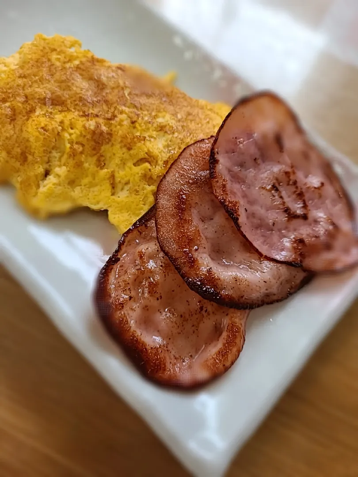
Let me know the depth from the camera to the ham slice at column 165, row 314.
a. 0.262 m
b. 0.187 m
a
